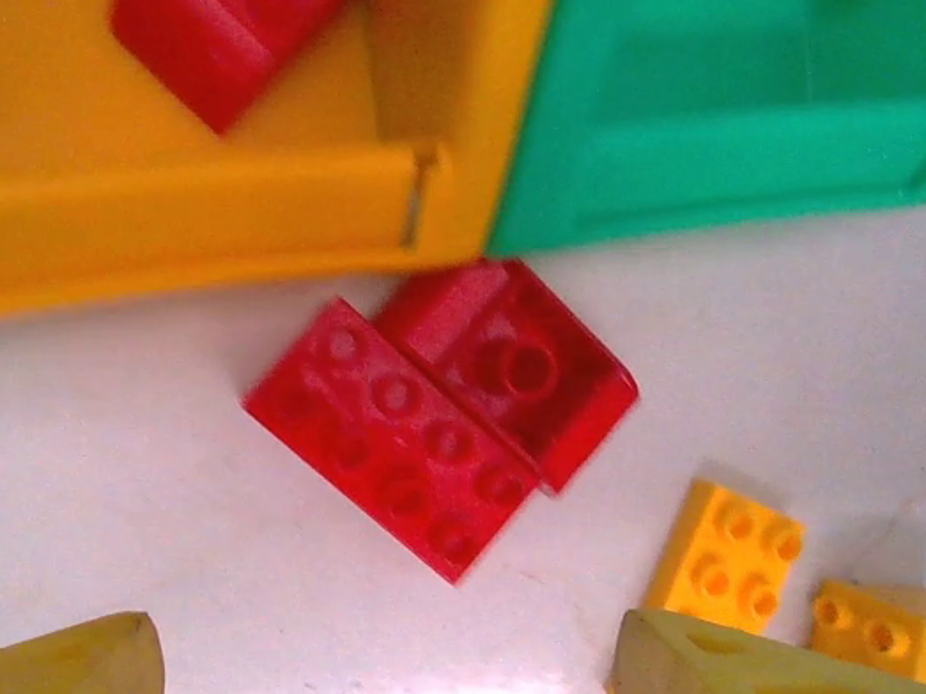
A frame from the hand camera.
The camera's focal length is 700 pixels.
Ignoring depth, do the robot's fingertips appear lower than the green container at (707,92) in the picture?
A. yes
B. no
A
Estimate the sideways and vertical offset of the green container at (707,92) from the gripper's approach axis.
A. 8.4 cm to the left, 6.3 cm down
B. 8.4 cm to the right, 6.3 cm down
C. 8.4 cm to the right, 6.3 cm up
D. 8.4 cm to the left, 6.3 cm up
C
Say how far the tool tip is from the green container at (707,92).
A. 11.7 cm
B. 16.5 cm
B
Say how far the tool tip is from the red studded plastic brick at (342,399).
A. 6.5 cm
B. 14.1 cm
A
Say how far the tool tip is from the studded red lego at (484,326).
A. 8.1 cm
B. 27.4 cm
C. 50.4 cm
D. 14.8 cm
A
